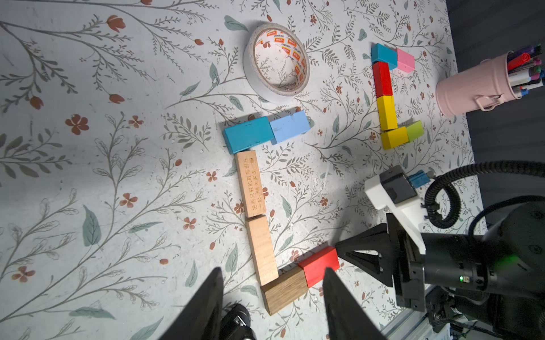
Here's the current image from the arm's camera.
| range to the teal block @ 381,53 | 35.9 cm |
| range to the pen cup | 39.9 cm |
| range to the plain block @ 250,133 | 23.5 cm |
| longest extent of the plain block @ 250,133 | 6.0 cm |
